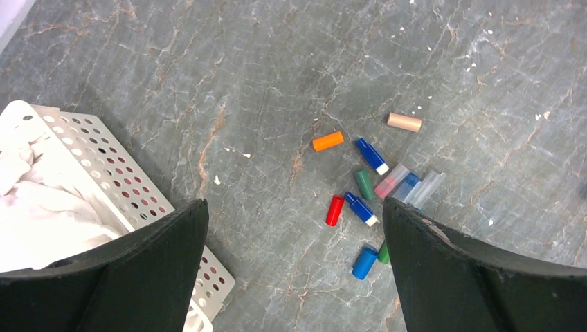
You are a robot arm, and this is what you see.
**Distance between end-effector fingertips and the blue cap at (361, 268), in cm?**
19.1 cm.

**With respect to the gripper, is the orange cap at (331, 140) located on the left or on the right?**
Right.

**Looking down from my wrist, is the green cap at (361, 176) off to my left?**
No.

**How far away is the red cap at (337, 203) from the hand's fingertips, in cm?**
16.5 cm.

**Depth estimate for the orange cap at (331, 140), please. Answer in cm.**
30.3 cm.

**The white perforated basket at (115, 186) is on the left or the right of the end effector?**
Left.

